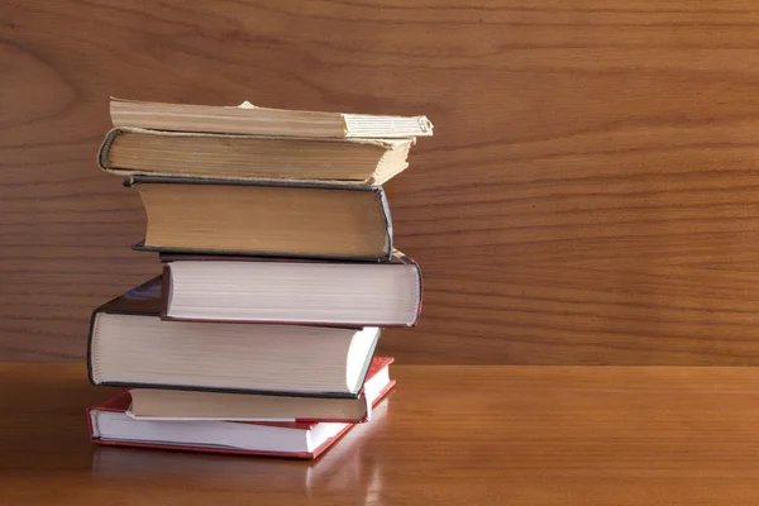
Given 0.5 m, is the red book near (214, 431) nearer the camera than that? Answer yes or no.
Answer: no
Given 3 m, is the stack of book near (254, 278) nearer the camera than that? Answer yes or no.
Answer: yes
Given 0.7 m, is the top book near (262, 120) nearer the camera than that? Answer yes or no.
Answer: no
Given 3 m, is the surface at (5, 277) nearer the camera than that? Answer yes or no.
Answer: yes
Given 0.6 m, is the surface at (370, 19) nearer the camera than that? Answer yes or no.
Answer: no
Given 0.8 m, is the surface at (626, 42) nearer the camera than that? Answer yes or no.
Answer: no
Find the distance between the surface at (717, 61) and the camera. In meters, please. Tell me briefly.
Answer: Roughly 1.36 m.
